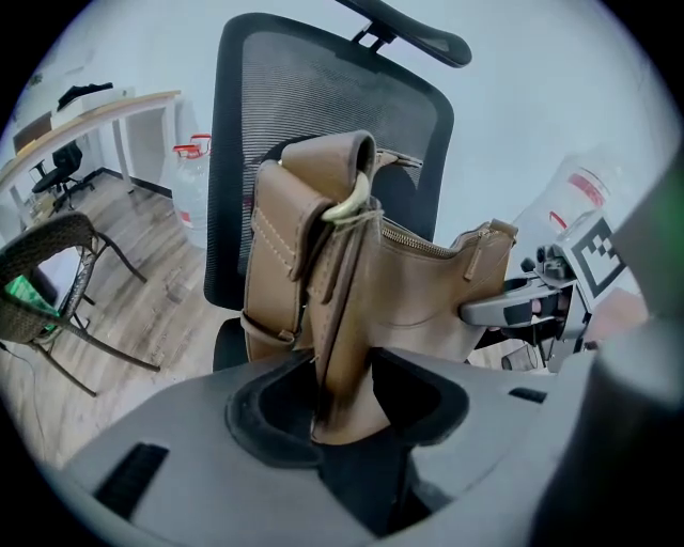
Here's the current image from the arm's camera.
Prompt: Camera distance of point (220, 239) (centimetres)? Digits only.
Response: 18.1

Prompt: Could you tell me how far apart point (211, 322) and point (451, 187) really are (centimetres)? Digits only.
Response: 111.4

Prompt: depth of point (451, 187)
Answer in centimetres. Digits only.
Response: 52.5

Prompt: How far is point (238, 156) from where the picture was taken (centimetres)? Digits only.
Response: 16.2

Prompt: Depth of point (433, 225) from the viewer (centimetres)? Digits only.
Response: 34.2

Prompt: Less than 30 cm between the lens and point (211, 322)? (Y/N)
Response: N

